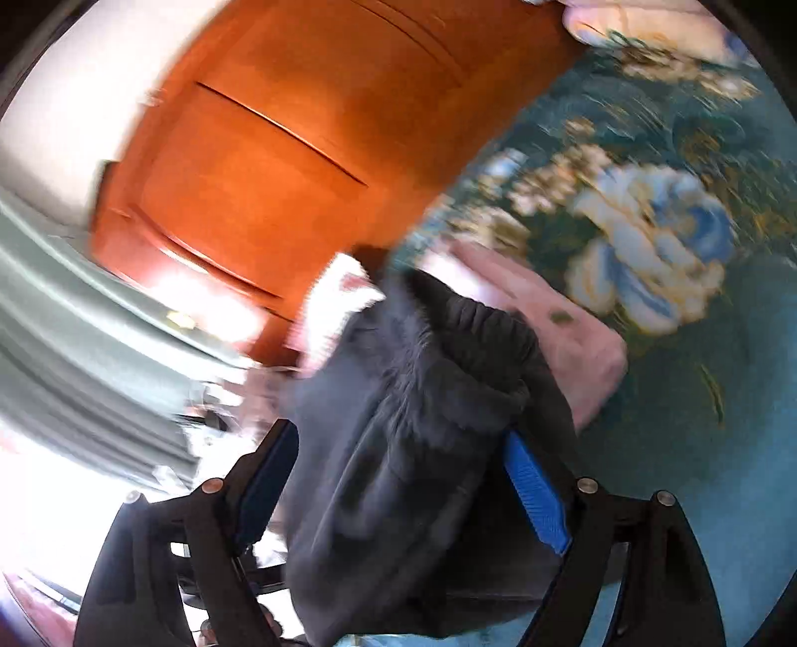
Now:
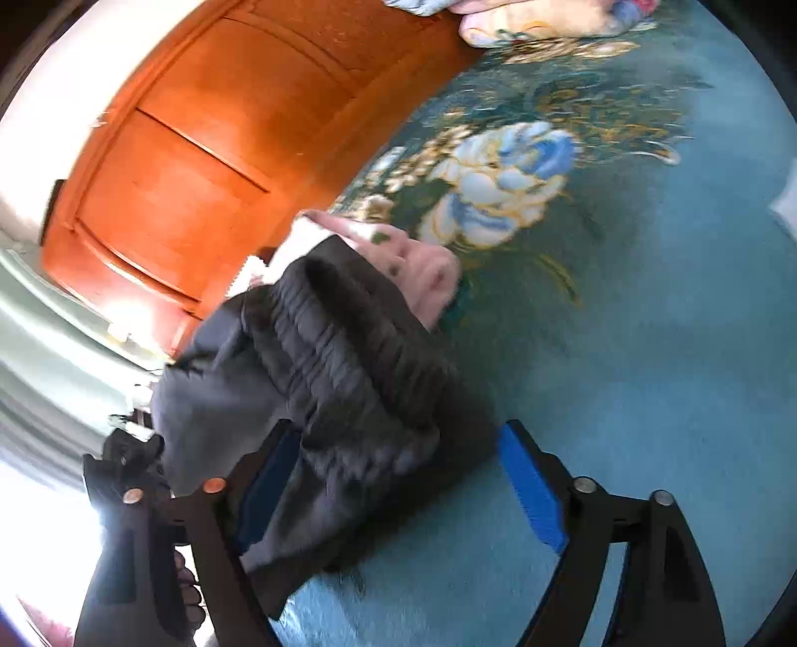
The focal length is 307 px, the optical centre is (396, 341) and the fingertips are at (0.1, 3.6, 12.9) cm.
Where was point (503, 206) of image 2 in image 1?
[664, 284]
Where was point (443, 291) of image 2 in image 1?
[610, 381]
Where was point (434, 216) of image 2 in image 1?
[586, 268]
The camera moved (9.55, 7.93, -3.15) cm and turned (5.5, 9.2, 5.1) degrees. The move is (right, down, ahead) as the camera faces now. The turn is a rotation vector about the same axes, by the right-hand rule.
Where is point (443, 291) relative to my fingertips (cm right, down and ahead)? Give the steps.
Same point in image 1: (610, 381)
Lens distortion: too large to triangulate
Depth ≈ 22.2 cm
Right of the camera = (x − centre x) × depth ÷ focal length = (443 − 396) × 22.2 ÷ 307 = 3.4 cm
Down from the camera = (y − centre y) × depth ÷ focal length = (291 − 341) × 22.2 ÷ 307 = -3.6 cm
Offset = (right, down, depth) − fingertips = (3.4, -3.6, 22.2) − (0.1, 3.6, 12.9) = (3.3, -7.2, 9.3) cm
If I closed now, would that point be between the fingertips? no
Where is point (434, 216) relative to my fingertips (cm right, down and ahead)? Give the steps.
Same point in image 1: (586, 268)
Lens distortion: too large to triangulate
Depth ≈ 32.3 cm
Right of the camera ≈ 4.3 cm
Down from the camera ≈ -14.1 cm
Offset = (right, down, depth) − fingertips = (4.3, -14.1, 32.3) − (0.1, 3.6, 12.9) = (4.2, -17.7, 19.4) cm
If I closed now, would that point be between the fingertips? no
